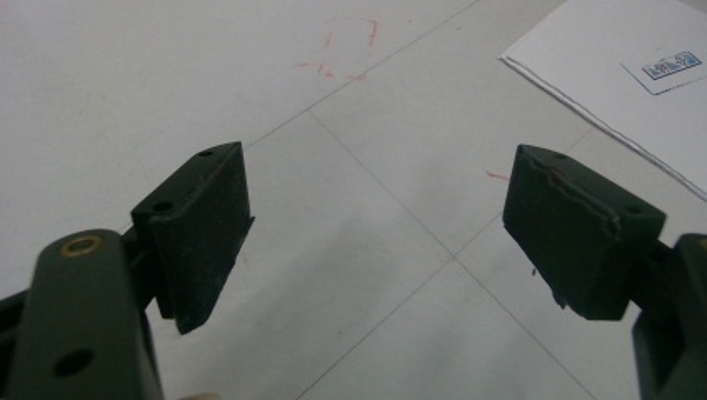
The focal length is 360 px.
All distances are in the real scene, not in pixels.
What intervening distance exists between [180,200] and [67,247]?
0.072 feet

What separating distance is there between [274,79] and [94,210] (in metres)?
0.097

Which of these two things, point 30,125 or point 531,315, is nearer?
point 531,315

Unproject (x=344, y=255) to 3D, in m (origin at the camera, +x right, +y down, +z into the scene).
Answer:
(-0.004, 0.021, 0.138)

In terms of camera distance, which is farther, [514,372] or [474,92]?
[474,92]

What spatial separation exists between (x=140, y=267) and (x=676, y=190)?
0.192 m

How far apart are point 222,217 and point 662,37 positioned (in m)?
0.230

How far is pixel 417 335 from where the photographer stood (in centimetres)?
12.5

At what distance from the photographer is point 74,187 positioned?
15.0 cm

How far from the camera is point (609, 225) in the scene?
7.0 centimetres

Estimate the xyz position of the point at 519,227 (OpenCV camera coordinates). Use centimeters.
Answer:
(4.6, 0.8, 10.0)

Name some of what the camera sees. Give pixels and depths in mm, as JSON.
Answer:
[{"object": "small blue-printed label", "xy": [664, 64], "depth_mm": 176}]

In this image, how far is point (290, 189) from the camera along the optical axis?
150mm

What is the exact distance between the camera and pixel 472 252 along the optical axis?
13.8 centimetres

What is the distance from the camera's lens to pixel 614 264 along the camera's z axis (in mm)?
72

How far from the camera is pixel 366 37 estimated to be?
7.39 inches

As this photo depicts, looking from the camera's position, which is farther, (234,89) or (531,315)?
(234,89)

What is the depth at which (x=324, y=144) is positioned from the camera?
0.160 meters
